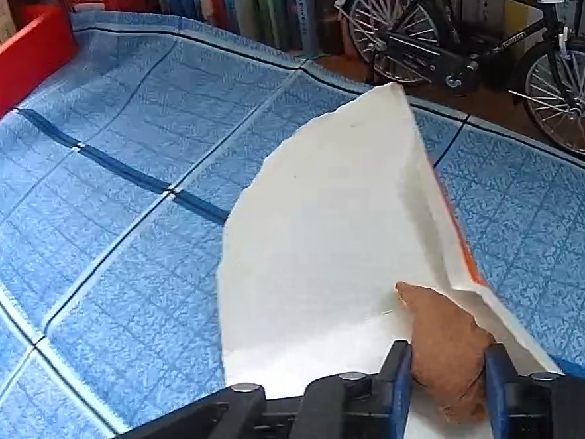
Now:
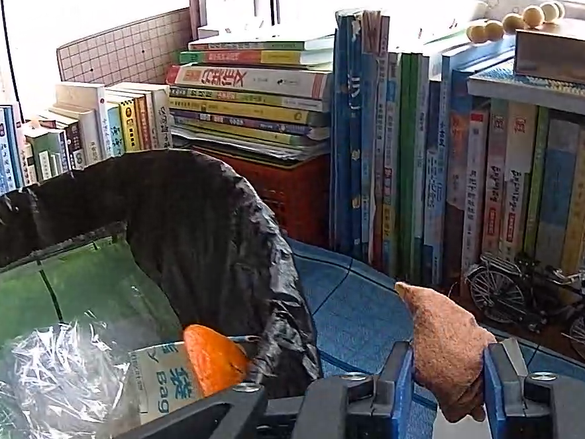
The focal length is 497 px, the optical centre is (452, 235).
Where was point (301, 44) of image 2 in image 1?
out of view
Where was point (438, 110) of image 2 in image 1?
out of view
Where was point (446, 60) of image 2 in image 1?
out of view
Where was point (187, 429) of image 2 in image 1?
on the gripper
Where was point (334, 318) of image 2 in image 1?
[149, 109]
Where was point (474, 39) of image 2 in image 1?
out of view
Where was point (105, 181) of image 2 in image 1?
out of view
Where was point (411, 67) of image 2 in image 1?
out of view
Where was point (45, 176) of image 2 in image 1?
out of view
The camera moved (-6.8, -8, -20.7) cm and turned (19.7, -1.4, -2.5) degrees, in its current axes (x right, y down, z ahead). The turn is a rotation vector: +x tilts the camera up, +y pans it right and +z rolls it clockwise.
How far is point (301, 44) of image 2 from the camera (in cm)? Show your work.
Match in image 1: out of view, so can't triangulate
Depth by eye ≈ 45.1 cm
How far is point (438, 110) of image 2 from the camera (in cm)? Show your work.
Match in image 1: out of view, so can't triangulate
Depth by eye ≈ 44.5 cm
